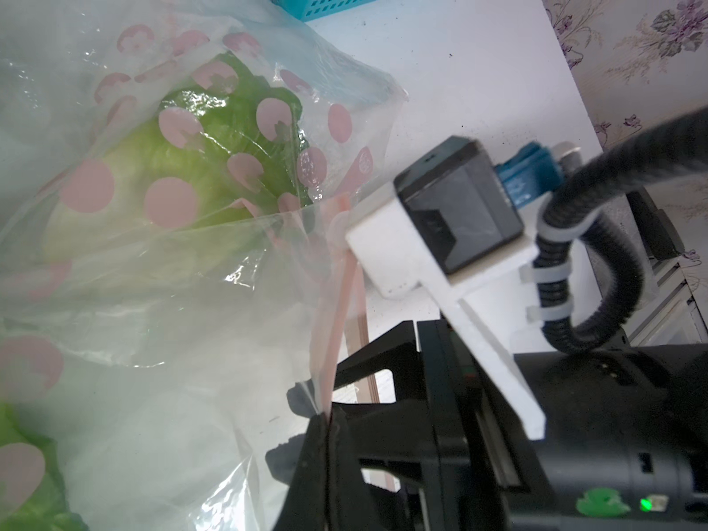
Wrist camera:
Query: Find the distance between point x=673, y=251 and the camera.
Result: 448 mm
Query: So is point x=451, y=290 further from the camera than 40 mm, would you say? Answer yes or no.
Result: Yes
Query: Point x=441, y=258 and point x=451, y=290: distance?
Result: 9 mm
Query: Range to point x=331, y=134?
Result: 218 mm
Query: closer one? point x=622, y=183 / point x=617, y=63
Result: Point x=622, y=183
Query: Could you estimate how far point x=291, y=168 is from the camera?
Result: 198 mm
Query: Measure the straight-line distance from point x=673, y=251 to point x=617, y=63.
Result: 308 mm
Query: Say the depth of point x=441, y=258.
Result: 89 mm
